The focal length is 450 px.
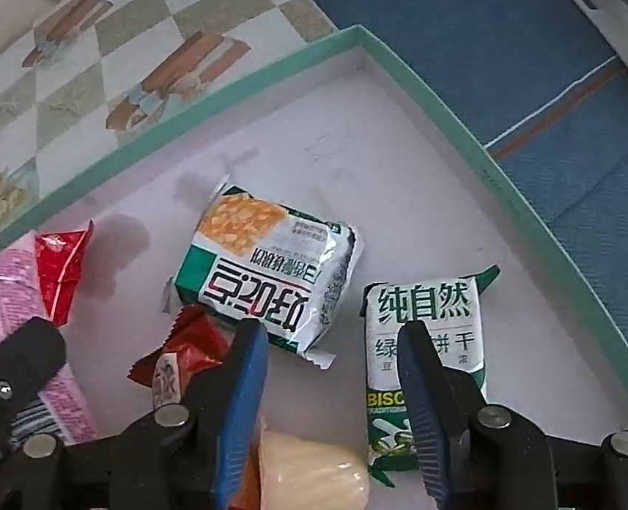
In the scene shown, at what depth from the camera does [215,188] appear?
226 millimetres

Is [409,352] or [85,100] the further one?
[85,100]

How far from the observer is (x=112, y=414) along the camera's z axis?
0.19 meters

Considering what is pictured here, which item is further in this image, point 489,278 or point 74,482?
point 489,278

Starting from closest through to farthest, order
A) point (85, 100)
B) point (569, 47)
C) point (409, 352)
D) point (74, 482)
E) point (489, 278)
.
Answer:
point (74, 482), point (409, 352), point (489, 278), point (569, 47), point (85, 100)

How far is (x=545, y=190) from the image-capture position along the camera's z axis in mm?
191

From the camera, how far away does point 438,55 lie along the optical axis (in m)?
0.23

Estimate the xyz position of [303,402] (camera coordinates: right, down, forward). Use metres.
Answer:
(-0.004, 0.060, 0.177)

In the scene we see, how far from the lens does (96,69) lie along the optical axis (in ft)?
0.97

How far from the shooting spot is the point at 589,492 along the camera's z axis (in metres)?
0.06

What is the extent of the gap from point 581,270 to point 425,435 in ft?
0.43

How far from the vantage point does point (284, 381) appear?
0.18m

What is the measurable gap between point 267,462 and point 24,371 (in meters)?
0.08

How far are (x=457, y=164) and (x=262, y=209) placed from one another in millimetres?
90

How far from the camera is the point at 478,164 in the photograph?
177 millimetres

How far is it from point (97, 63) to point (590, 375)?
1.230 ft

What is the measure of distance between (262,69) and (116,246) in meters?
0.12

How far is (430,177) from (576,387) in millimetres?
116

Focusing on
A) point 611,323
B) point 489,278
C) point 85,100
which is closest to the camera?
point 611,323

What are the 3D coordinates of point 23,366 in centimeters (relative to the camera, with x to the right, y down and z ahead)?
(-8.5, 3.4, 10.9)

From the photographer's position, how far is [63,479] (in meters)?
0.07

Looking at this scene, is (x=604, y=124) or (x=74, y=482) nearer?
(x=74, y=482)

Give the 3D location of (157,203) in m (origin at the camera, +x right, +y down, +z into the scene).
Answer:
(-0.084, -0.027, 0.231)
